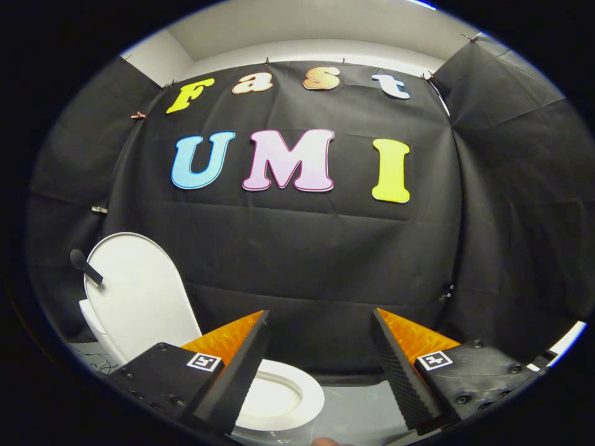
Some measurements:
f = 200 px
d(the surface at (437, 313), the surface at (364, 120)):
100.0cm
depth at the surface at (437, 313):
61.5cm
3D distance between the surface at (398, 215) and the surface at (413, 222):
6.5cm
